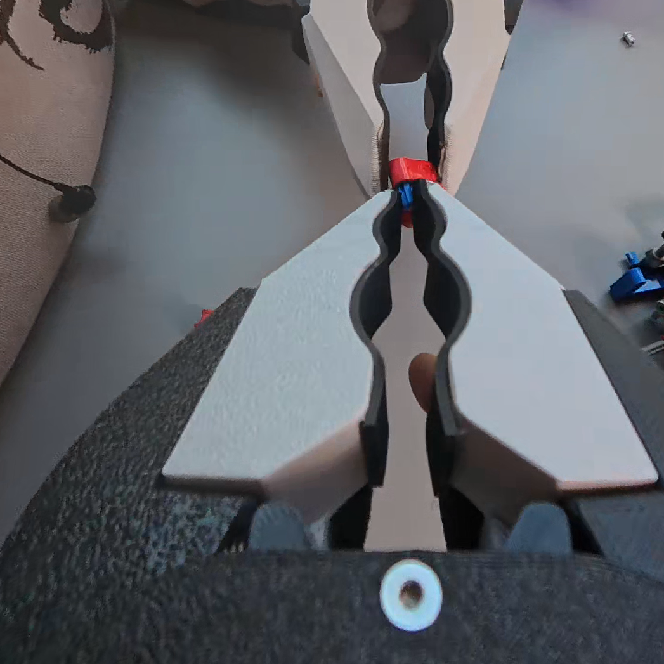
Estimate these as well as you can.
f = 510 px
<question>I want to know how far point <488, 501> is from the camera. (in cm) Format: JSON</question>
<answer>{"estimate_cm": 7.6}</answer>
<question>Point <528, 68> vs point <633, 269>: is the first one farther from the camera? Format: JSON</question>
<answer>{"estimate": true}</answer>
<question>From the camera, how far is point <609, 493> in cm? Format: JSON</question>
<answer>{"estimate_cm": 6.3}</answer>
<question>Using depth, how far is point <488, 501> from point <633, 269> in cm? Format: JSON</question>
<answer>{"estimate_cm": 20.5}</answer>
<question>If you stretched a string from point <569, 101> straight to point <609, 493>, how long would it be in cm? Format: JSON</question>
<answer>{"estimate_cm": 31.2}</answer>
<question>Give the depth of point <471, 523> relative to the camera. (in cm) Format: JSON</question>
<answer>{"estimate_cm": 21.6}</answer>
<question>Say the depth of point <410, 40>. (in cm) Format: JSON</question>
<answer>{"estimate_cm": 19.7}</answer>
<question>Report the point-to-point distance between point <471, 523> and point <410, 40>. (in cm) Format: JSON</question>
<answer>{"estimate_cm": 20.1}</answer>
